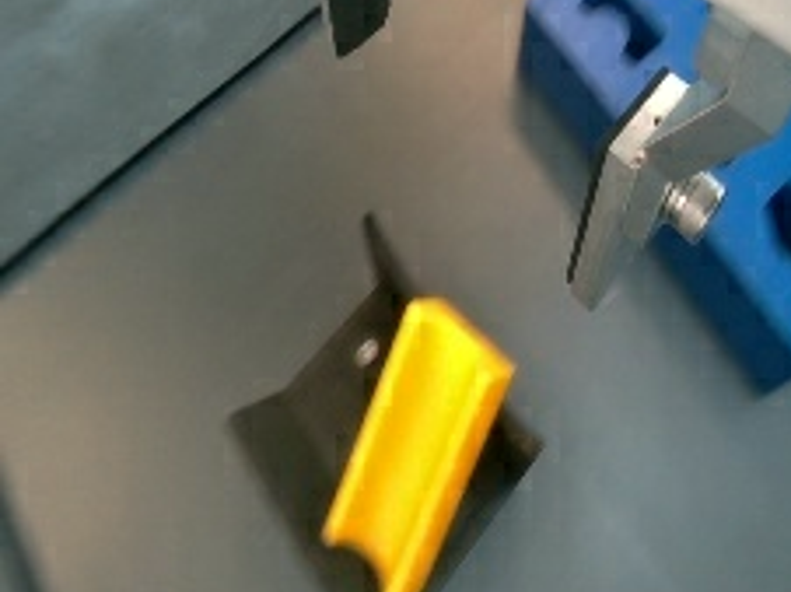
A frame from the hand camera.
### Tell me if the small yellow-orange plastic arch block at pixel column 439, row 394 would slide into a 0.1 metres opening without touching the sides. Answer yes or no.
yes

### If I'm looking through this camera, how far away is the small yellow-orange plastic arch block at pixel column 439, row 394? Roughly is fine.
approximately 10 inches

